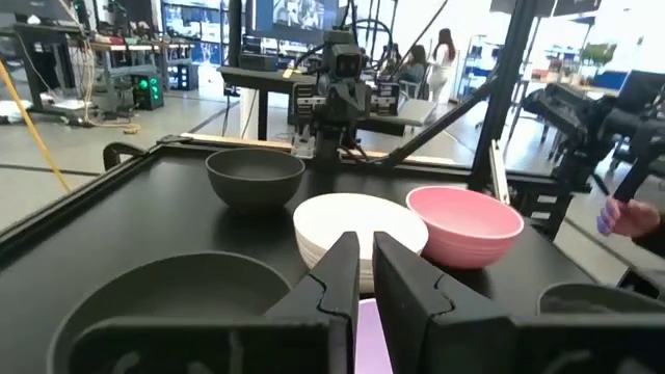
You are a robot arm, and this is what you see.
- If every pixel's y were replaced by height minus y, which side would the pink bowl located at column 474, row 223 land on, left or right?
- Right
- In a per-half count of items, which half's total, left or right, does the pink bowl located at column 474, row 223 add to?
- Right
